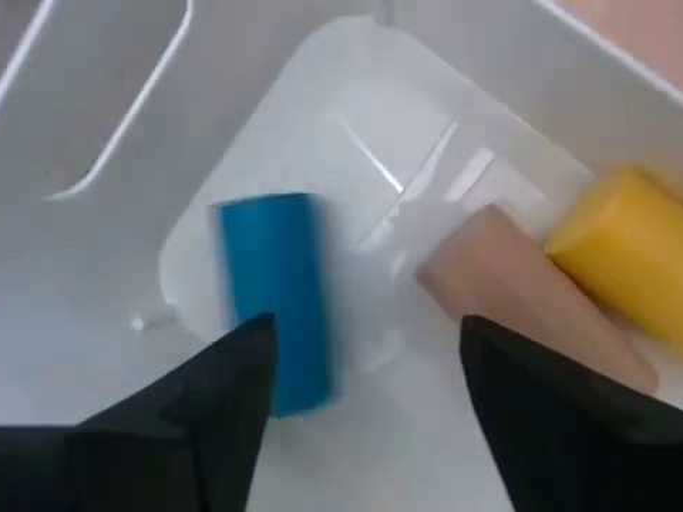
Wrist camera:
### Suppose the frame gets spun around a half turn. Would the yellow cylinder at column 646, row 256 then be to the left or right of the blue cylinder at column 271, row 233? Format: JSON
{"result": "left"}

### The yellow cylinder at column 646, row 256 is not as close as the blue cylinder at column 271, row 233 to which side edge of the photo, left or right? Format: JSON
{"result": "left"}

